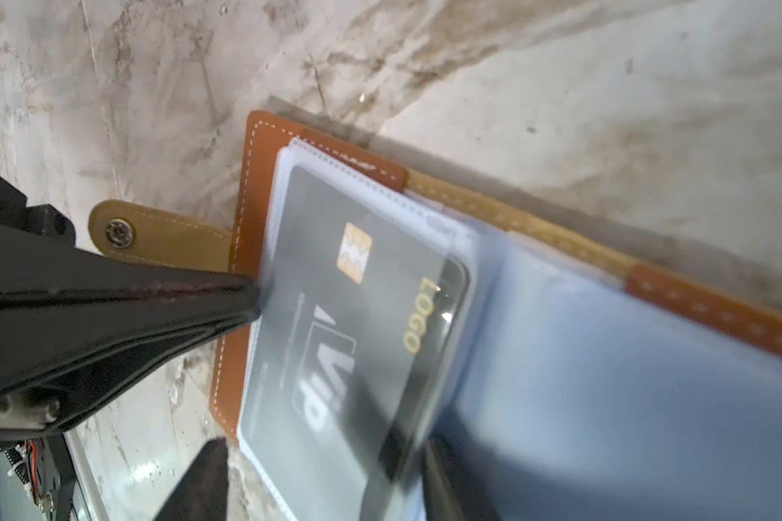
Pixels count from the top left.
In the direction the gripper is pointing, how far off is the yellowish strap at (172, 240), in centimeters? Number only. 5.8
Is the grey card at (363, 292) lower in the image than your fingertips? no
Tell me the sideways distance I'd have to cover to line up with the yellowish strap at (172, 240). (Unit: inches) left: 1.8
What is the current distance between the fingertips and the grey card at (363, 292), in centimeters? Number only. 3.4
